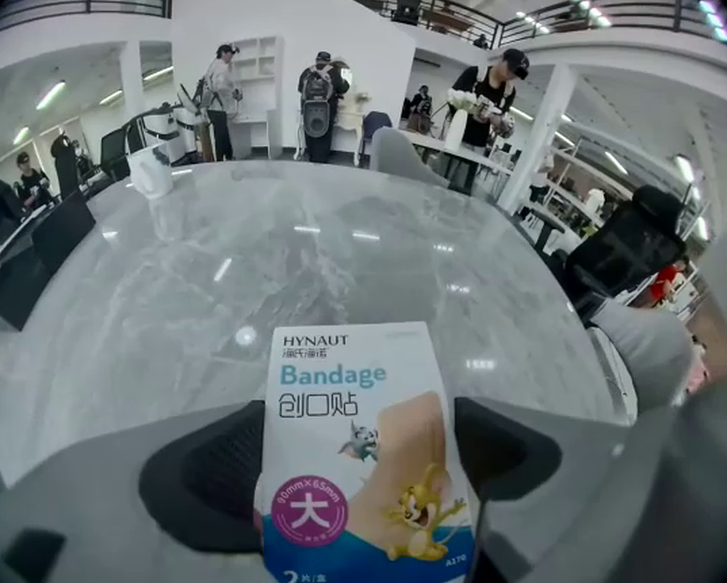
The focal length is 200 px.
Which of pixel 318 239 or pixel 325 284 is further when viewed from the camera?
pixel 318 239

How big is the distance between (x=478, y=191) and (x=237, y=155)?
4.13 m

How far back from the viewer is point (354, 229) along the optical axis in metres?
0.25

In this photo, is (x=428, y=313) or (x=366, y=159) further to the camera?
(x=366, y=159)

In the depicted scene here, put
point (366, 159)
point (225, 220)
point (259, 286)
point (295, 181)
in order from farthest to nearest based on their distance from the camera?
point (366, 159)
point (295, 181)
point (225, 220)
point (259, 286)

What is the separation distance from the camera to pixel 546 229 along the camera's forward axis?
92.1 centimetres

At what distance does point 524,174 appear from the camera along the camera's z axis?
224.8cm

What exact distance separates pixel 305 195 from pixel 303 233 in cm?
10.9

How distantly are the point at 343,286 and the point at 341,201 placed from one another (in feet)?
0.58

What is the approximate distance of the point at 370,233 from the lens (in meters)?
0.25

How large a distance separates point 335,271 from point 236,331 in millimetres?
101

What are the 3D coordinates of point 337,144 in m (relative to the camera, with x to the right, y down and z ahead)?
(-0.413, -2.401, 2.942)

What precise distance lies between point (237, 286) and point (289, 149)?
404.7 centimetres

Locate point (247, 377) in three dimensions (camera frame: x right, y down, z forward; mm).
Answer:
(-77, 56, 118)

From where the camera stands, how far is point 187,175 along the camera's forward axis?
35.0 centimetres

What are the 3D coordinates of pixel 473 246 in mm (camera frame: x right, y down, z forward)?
(156, -66, 270)

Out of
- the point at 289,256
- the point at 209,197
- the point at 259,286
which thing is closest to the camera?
the point at 259,286

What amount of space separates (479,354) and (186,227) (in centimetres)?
36.7

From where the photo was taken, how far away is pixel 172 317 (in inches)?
5.27

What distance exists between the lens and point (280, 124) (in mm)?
2719

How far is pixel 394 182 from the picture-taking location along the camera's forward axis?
396mm

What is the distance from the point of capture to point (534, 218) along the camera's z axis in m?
2.69

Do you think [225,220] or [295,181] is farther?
[295,181]
